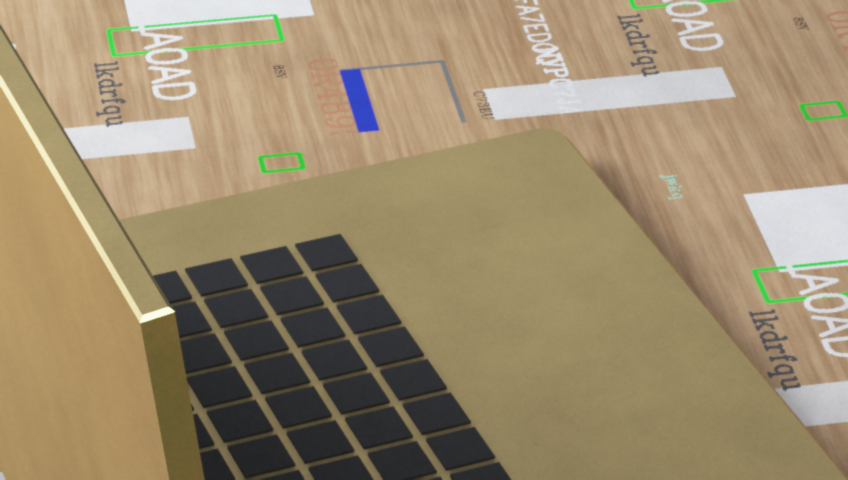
Range to point (402, 456)?
1.067 metres
How far does point (496, 263) lie from the point of view of this shot?
1.155 metres
Find the distance between point (146, 257) and point (271, 238).
0.042 metres
How far into the scene is point (404, 349), counting from the camera?
1.113 metres
